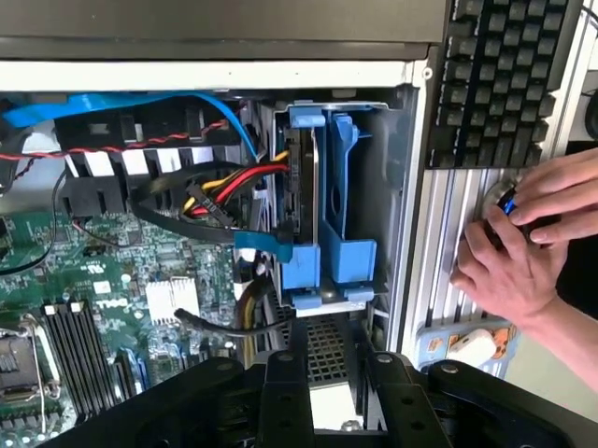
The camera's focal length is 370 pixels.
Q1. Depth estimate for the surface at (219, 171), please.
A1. Maybe 0.22m.

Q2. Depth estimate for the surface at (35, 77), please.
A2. Maybe 0.14m.

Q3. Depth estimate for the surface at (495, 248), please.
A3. Maybe 0.40m.

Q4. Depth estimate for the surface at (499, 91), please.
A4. Maybe 0.32m.

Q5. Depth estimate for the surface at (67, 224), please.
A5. Maybe 0.31m.

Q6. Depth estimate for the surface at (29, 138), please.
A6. Maybe 0.21m.

